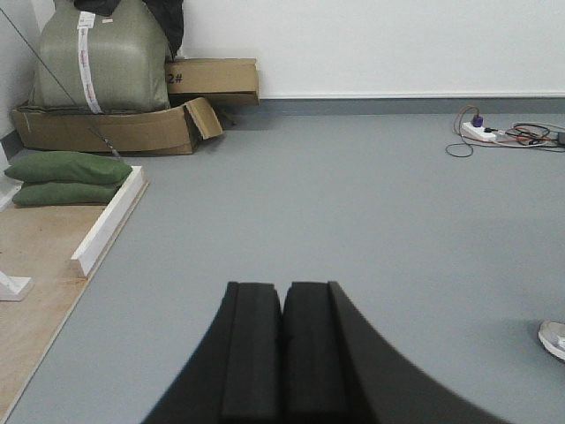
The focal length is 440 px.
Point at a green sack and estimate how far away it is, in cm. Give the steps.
Location: (44, 167)
Opposite edges: (67, 180), (68, 152)
Size in the image = √((68 - 67)² + (180 - 152)²) = 28 px
Real size ≈ 12.1 cm
Depth = focal length × real size / size in the image = 440 × 12.1 / 28 = 190.1 cm
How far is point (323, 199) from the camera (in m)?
1.891
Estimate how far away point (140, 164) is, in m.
2.211
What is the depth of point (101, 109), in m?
2.132
